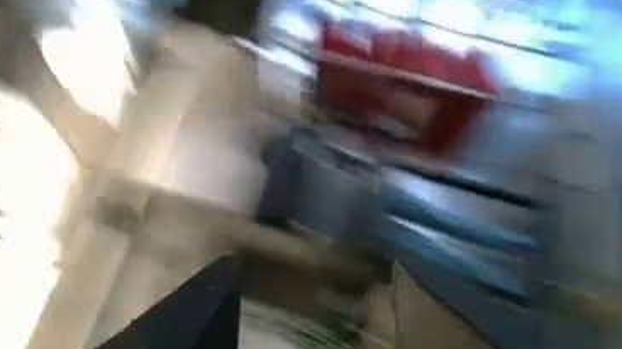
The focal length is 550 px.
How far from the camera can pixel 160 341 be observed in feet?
0.22

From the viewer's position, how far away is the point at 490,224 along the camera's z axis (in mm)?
2815

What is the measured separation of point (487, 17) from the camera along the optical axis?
3.47m

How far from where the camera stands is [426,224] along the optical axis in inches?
108.19

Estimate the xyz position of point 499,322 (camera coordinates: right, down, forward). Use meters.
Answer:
(0.025, 0.020, 0.075)

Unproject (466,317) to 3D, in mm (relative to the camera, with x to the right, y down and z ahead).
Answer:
(21, 19, 76)

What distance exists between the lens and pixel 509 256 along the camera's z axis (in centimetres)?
270.0

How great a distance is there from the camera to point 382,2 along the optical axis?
3.52 metres

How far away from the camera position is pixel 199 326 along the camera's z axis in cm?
7.2

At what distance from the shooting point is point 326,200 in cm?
262.3

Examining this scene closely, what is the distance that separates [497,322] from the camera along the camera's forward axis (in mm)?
75
